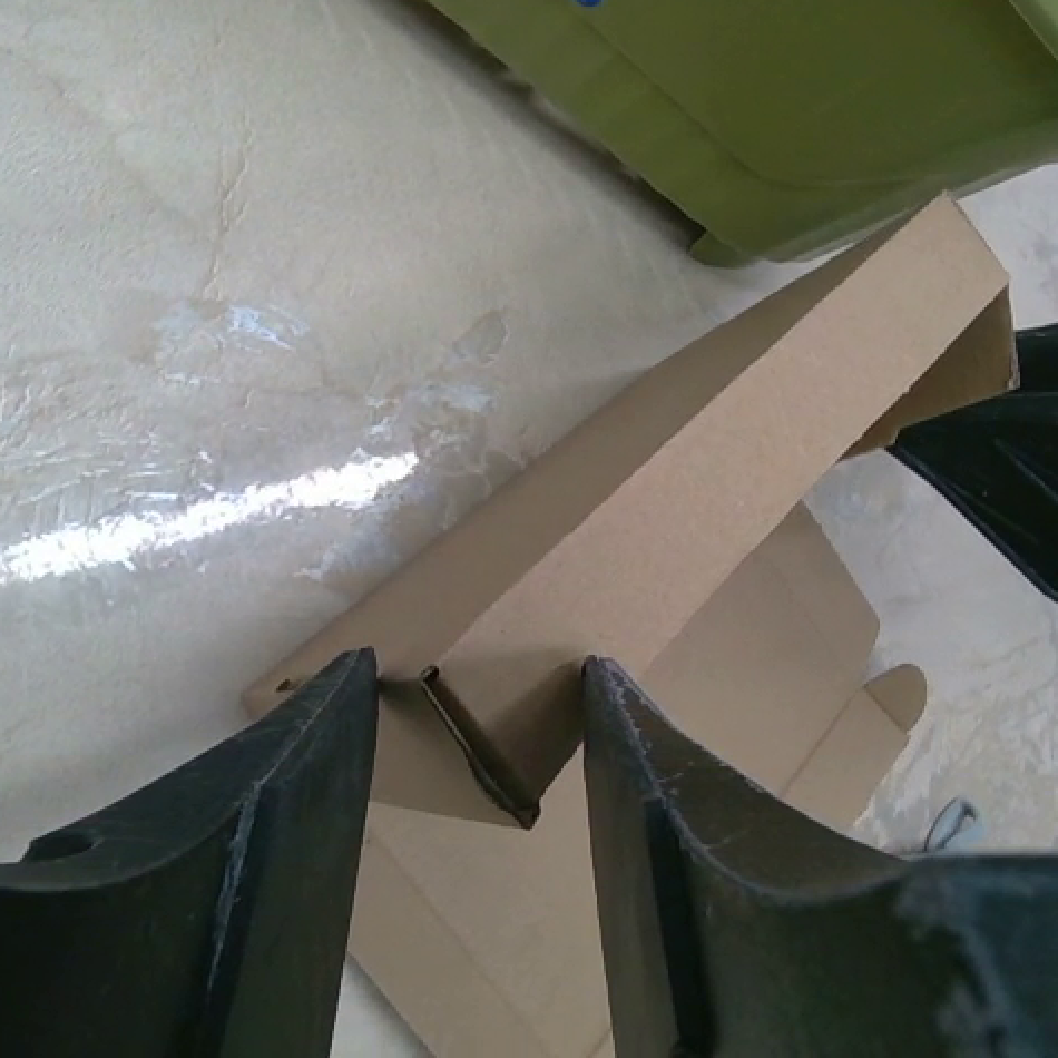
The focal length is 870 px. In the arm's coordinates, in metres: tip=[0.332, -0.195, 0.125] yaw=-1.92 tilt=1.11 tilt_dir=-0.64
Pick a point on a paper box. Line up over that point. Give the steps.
Paper box: pixel (606, 546)
Where the gripper would land: (476, 673)
Error right in the image ≈ 0.018 m
Error up in the image ≈ 0.021 m
Image right, in the arm's axes = (cos(yaw), sin(yaw)) = (cos(-1.92), sin(-1.92)) = (-0.342, -0.940)
Image up, in the arm's axes = (-sin(yaw), cos(yaw)) = (0.940, -0.342)
Move = error right * image right + error up * image up = 0.018 * (-0.342, -0.940) + 0.021 * (0.940, -0.342) = (0.014, -0.024) m
Goal = tip + move = (0.332, -0.195) + (0.014, -0.024) = (0.346, -0.219) m
Length of the move = sqrt(0.014^2 + (-0.024)^2) = 0.028 m
Already lined up (within 0.02 m)? 0.028 >= 0.02, so no
